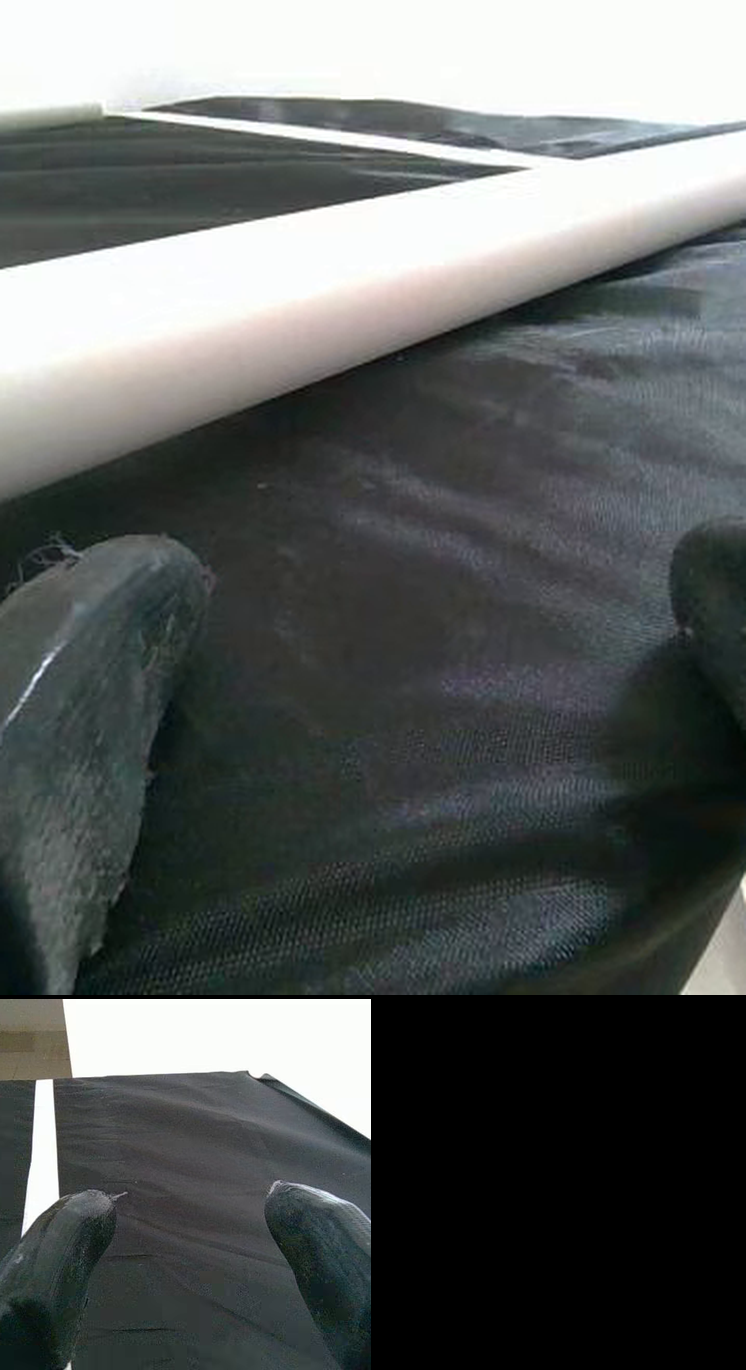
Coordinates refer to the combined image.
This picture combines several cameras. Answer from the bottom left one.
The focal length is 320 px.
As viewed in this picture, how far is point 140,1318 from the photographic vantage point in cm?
19.5

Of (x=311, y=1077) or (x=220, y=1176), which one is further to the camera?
(x=311, y=1077)

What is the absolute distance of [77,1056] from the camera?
48.9 cm

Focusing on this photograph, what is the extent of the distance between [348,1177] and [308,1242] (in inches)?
11.32

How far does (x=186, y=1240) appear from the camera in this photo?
0.24m

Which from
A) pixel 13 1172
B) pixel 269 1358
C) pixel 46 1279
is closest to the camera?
pixel 46 1279

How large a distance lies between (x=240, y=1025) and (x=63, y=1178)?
0.40 m

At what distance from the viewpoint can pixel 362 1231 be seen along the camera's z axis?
0.07 meters

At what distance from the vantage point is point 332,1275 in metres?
0.07

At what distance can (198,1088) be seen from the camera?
19.09 inches

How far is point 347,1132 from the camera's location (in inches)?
15.46

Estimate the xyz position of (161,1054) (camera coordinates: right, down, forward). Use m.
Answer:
(-0.040, -0.212, 0.513)

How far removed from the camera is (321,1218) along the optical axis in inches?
2.90

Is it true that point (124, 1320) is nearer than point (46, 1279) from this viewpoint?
No

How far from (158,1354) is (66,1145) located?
23.2cm

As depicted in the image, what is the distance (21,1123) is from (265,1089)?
0.36 m

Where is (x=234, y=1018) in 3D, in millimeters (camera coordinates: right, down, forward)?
(78, -268, 508)
